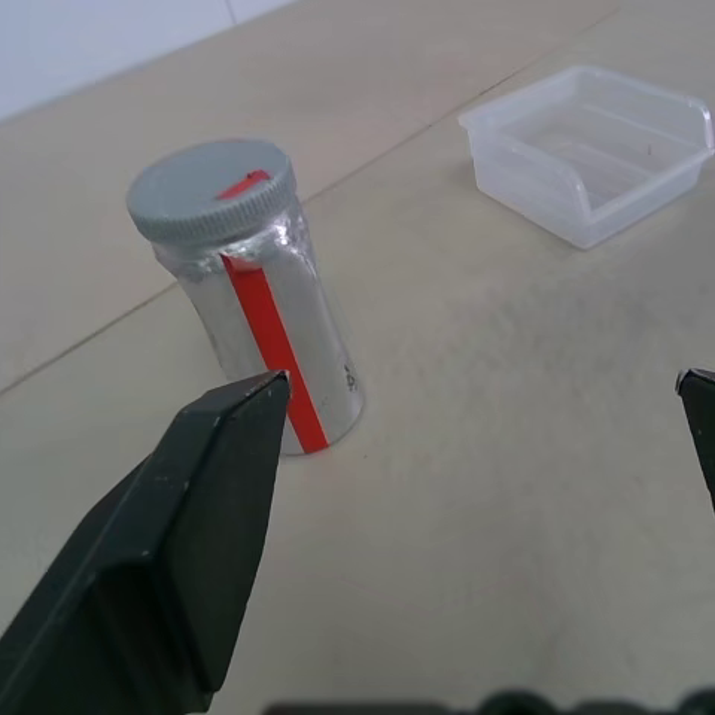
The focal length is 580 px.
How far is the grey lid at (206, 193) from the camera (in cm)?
19.4
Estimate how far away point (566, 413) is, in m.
0.262
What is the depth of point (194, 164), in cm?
20.8
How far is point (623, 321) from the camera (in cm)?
29.9
